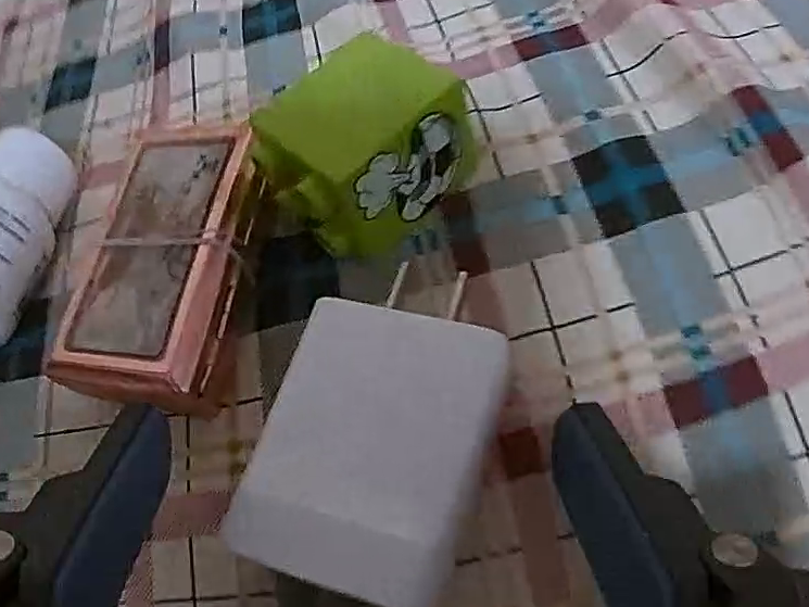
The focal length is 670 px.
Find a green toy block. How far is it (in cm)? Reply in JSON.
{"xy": [359, 148], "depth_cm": 13.6}
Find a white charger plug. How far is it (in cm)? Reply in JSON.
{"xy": [359, 485], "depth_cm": 10.5}
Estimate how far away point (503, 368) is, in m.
0.11
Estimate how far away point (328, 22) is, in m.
0.21
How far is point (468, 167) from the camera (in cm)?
16.1
